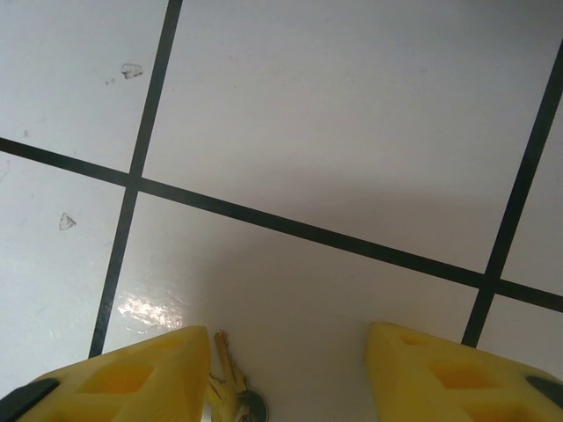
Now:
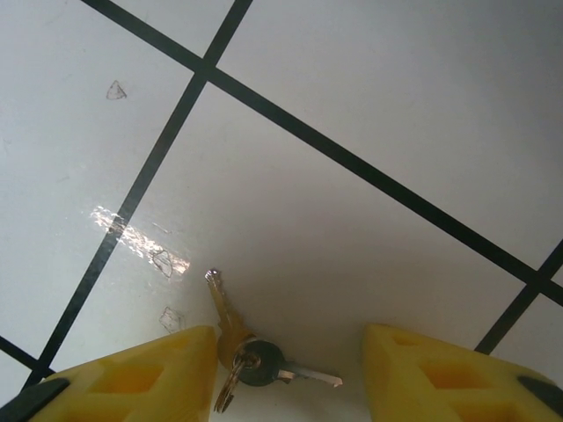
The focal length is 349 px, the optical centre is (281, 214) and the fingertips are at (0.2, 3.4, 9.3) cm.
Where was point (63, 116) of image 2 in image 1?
[28, 255]
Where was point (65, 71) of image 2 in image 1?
[21, 217]
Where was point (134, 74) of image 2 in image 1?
[77, 203]
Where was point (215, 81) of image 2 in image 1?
[145, 189]
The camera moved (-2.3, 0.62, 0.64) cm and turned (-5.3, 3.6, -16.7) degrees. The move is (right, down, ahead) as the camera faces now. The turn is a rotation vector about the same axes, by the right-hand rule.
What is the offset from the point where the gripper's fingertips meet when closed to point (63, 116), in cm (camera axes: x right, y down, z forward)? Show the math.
Same point in image 1: (28, 255)
Lens distortion: small
With the camera's turn undone = (28, 255) rotated by (5.3, -3.6, 16.7) degrees = (-4, 143)
Shift in x = -4 - 63 = -67 px
Pixels from centre = -4 - 281 = -285 px
Depth = (focal length * move right - pixels from centre * move ahead) / shift = (349 * (-2.3) - (-285) * 0.64) / (-67) = (-802.7 - (-182.4)) / (-67) = -620.3 / (-67) = 9.3 cm
Right of the camera = (x - centre x) * depth / focal length = (63 - 281) * 9.3 / 349 = -5.8 cm
Down from the camera = (y - centre y) * depth / focal length = (116 - 214) * 9.3 / 349 = -2.6 cm
From the fingertips = (right, down, depth) - fingertips = (-5.8, -2.6, 9.3) - (0.2, 3.4, 9.3) = (-6.0, -6.0, 0.0) cm
Between the fingers? no
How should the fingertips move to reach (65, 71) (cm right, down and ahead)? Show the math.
Same point in image 1: (21, 217)
Lens distortion: small
With the camera's turn undone = (21, 217) rotated by (5.3, -3.6, 16.7) degrees = (-3, 101)
Shift in x = -3 - 65 = -68 px
Pixels from centre = -3 - 281 = -284 px
Depth = (focal length * move right - pixels from centre * move ahead) / shift = (349 * (-2.3) - (-284) * 0.64) / (-68) = (-802.7 - (-181.76)) / (-68) = -620.94 / (-68) = 9.1 cm
Right of the camera = (x - centre x) * depth / focal length = (65 - 281) * 9.1 / 349 = -5.6 cm
Down from the camera = (y - centre y) * depth / focal length = (71 - 214) * 9.1 / 349 = -3.7 cm
From the fingertips = (right, down, depth) - fingertips = (-5.6, -3.7, 9.1) - (0.2, 3.4, 9.3) = (-5.8, -7.1, -0.2) cm
Between the fingers? no
